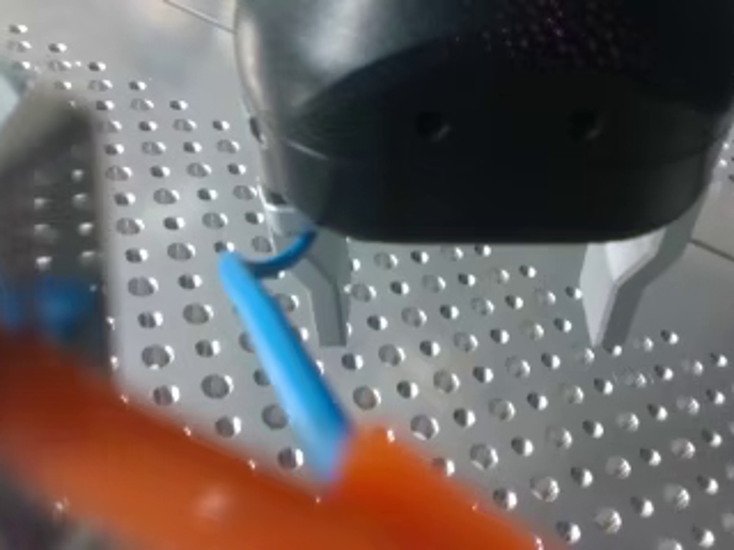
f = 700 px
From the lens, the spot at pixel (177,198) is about 260 millimetres away.
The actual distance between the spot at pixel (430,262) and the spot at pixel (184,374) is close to 101 millimetres.
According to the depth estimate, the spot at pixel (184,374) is 208 millimetres from the camera.
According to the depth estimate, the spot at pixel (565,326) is 257 millimetres from the camera.
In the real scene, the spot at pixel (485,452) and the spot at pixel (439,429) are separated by 16 millimetres, point to point.
